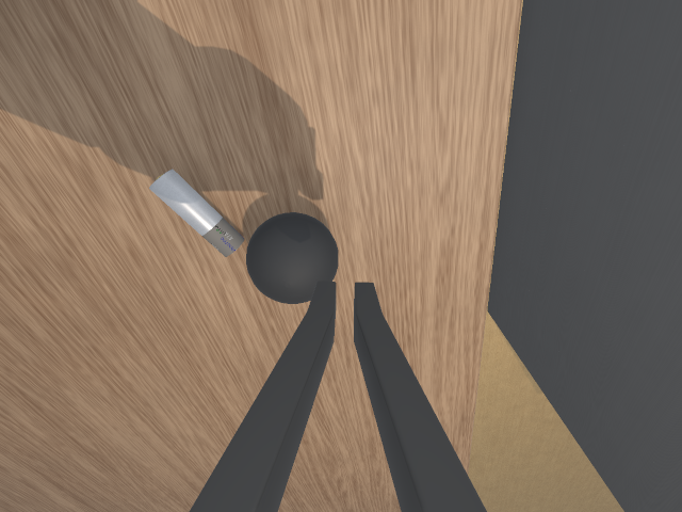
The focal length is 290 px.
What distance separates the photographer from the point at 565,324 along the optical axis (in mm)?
697

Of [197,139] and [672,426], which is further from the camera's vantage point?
[672,426]

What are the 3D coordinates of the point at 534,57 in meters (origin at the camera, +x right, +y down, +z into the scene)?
(0.438, -0.450, 0.654)

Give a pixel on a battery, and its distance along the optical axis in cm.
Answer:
(196, 212), 20.7 cm

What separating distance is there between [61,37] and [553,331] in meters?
0.973

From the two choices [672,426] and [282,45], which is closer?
[282,45]

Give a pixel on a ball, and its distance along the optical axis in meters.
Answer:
[291,257], 0.179 meters

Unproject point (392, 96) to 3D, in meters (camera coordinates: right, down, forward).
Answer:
(0.034, -0.105, 0.190)

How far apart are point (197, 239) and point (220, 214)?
0.118 feet

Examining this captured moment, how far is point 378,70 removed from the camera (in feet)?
0.599

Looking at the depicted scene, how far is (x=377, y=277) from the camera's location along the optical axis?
265 millimetres

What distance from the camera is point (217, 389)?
0.342 m

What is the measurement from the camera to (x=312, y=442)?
16.04 inches

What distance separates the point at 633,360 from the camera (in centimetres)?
52.7

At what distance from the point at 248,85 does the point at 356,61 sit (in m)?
0.070

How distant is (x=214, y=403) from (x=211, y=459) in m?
0.140

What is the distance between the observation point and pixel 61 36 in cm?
17.0

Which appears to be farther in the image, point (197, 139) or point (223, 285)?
point (223, 285)

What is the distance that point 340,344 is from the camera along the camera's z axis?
308 mm
